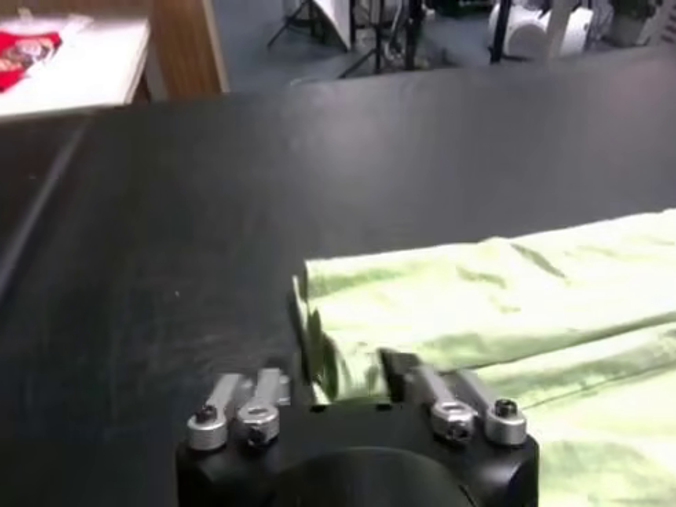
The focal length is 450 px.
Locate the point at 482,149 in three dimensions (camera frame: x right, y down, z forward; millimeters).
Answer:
(150, -108, 474)

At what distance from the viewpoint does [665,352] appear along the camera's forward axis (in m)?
0.273

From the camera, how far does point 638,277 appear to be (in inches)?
12.11

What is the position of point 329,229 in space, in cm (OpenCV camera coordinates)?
(-0.7, -2.0, 38.2)

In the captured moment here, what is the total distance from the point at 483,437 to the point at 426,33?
11.559 feet

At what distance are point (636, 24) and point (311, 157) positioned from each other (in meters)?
3.255

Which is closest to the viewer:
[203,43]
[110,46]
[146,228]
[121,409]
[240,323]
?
[121,409]

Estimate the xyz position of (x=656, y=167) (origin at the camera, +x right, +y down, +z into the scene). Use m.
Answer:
(0.305, -0.082, 0.440)

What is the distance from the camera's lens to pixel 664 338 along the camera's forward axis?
0.899 ft

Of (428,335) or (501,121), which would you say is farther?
(501,121)

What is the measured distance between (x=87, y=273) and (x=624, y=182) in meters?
0.473

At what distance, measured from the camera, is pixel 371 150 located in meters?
0.477

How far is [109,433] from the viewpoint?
247mm

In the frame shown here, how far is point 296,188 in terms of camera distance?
1.403 ft

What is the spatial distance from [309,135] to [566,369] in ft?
1.152

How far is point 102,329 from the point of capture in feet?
0.992

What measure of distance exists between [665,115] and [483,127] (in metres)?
0.207

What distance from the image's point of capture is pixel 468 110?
0.538 m

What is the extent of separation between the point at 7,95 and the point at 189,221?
459 millimetres

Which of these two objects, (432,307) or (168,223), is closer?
(432,307)

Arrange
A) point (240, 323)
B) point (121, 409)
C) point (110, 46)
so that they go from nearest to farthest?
point (121, 409), point (240, 323), point (110, 46)

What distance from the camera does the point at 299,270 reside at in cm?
34.3

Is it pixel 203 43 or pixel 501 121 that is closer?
pixel 501 121
